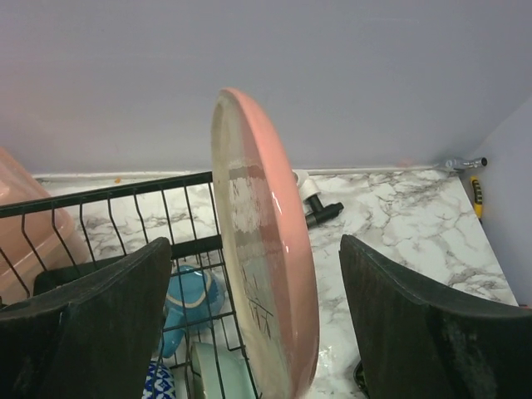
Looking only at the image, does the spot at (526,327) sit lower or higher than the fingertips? The spot at (526,327) is lower in the image.
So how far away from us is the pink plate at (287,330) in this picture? Looks like 0.140 metres.
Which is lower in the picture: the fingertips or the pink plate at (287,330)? In the picture, the pink plate at (287,330) appears lower than the fingertips.
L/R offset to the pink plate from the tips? Should be 0.014 metres right.
